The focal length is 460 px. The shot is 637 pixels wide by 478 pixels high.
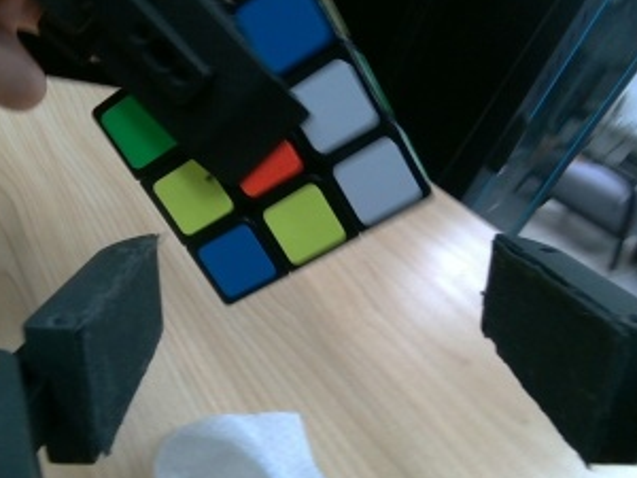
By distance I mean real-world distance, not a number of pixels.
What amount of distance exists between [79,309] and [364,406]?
0.572 feet

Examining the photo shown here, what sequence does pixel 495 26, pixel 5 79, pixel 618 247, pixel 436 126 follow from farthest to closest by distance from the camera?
pixel 618 247, pixel 436 126, pixel 495 26, pixel 5 79

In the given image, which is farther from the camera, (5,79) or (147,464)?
(147,464)

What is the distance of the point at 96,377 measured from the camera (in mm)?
66

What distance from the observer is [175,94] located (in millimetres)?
81

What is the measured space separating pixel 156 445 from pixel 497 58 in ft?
4.408

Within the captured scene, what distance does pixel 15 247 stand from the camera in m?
0.210

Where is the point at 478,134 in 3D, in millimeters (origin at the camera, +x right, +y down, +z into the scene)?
(459, -300, 1362)

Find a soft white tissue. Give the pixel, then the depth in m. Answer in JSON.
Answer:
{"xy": [234, 453], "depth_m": 0.170}

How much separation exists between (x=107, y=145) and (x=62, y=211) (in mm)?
101

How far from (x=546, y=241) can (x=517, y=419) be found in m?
2.961

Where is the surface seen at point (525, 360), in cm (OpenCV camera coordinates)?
(3.7, 2.2, 8.5)

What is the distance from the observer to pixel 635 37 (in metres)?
1.547

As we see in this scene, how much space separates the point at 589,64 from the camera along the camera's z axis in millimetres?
1499

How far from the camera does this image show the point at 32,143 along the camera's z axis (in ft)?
0.962

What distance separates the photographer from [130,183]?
30.0 centimetres

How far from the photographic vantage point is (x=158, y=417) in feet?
0.556

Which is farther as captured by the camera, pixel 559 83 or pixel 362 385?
pixel 559 83
